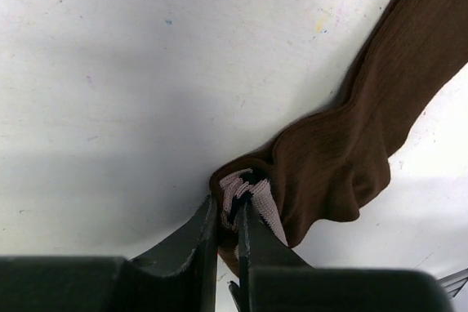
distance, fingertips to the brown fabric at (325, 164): 2 inches
